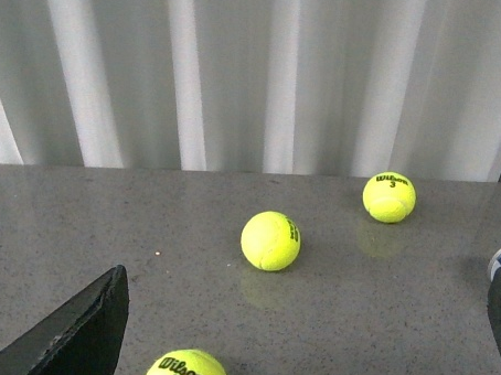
How wide does the tennis ball located at (x=270, y=238) measure? (in cm) Round it.
Around 6 cm, I'd say.

